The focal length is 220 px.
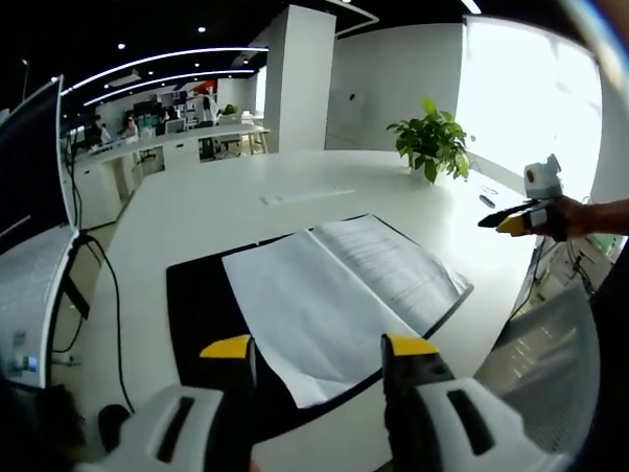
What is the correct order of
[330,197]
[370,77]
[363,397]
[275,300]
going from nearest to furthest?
[363,397], [275,300], [330,197], [370,77]

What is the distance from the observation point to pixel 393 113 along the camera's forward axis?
8.407ft

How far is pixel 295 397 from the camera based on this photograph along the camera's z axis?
0.616ft

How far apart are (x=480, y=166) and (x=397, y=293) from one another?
7.805 feet

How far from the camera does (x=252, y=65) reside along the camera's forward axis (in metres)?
5.160

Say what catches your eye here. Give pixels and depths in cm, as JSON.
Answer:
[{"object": "green potted plant", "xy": [431, 142], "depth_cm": 75.8}]

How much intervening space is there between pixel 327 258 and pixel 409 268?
0.149m

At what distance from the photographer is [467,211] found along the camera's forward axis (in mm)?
663

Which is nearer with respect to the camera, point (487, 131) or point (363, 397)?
point (363, 397)

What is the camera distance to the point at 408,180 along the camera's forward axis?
88.2 centimetres

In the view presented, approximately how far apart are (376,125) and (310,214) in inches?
115.74

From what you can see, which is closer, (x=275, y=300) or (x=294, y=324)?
(x=294, y=324)

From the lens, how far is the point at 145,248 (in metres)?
0.377

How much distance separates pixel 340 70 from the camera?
3041mm

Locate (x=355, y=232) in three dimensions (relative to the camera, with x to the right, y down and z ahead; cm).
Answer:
(8.7, -0.8, 45.9)

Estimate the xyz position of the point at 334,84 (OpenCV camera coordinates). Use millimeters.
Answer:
(353, -2702, 3234)

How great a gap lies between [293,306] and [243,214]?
0.995ft

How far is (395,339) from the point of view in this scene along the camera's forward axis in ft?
0.305
